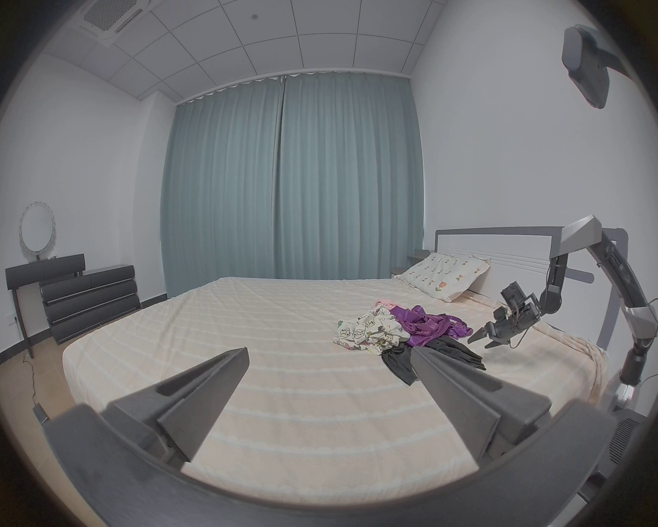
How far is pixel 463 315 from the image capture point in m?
0.731

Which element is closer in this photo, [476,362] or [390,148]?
[476,362]

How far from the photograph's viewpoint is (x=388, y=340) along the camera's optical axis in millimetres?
518

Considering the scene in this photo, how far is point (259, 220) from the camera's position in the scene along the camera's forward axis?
6.038 ft

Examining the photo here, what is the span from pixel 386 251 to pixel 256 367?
5.610 feet

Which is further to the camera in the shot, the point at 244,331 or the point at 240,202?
the point at 240,202

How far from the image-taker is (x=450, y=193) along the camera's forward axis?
1.272 m

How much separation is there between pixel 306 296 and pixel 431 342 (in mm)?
758

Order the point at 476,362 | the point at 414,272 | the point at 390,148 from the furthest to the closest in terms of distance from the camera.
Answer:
the point at 390,148, the point at 414,272, the point at 476,362

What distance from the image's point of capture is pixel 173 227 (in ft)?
6.131

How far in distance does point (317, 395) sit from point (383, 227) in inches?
68.49

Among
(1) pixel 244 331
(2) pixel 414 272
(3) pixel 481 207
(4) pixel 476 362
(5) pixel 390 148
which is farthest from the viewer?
(5) pixel 390 148

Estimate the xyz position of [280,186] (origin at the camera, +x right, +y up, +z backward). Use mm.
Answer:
(-516, 821, -1783)

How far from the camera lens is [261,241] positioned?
73.43 inches

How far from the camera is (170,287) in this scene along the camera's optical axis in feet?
6.568

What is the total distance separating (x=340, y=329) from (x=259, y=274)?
59.97 inches

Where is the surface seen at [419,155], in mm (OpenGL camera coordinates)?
(1028, 1207, -1675)

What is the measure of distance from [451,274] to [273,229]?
165.3 cm

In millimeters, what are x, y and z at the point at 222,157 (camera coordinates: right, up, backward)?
(-1260, 1261, -1737)

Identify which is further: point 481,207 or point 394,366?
point 481,207

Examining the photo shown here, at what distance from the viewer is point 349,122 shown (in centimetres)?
166.8

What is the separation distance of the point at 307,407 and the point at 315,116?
2402 mm

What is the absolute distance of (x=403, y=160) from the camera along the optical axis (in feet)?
5.619
